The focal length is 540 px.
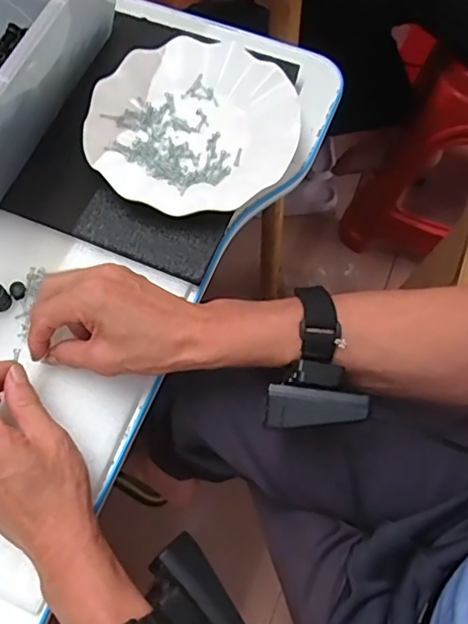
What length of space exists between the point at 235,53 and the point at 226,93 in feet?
0.134

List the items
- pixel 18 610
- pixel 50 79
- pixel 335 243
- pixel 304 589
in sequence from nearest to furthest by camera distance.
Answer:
pixel 18 610
pixel 50 79
pixel 304 589
pixel 335 243

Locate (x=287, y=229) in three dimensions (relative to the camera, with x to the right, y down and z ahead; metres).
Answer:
(0.117, -0.186, 1.234)

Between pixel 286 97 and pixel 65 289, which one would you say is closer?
pixel 65 289

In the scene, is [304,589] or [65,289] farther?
[304,589]

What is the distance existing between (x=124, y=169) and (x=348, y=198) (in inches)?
33.82

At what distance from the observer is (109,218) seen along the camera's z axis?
1.514ft

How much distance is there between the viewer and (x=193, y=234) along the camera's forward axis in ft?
1.502

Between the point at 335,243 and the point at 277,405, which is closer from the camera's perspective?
the point at 277,405

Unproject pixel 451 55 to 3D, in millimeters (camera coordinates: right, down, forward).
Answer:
(317, -378, 827)

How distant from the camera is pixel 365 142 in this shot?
106.2 centimetres

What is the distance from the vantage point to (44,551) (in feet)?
1.104

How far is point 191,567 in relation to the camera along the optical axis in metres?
0.351

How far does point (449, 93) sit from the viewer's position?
0.863 meters

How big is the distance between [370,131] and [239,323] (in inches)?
30.01

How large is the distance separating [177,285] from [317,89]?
0.252 meters

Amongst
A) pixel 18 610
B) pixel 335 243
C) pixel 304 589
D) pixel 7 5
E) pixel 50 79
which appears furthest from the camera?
pixel 335 243

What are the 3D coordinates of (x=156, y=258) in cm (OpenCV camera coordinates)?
(-6.6, -4.5, 45.4)

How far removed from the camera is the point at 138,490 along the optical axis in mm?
924

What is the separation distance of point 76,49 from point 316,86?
0.235 meters

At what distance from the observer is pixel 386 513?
0.456 meters

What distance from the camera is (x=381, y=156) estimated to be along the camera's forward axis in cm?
107.6

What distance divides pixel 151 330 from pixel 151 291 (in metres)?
0.032
